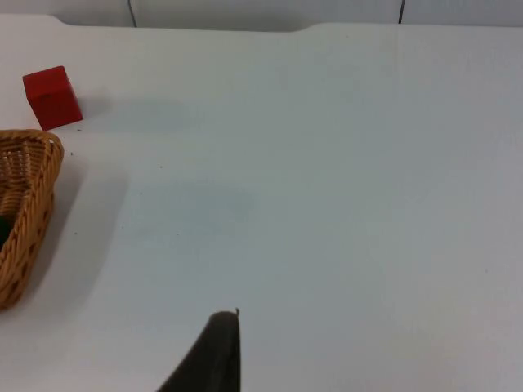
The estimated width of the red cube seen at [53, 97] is 4.9 centimeters.
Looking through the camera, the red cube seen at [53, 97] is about 57.5 centimeters away.
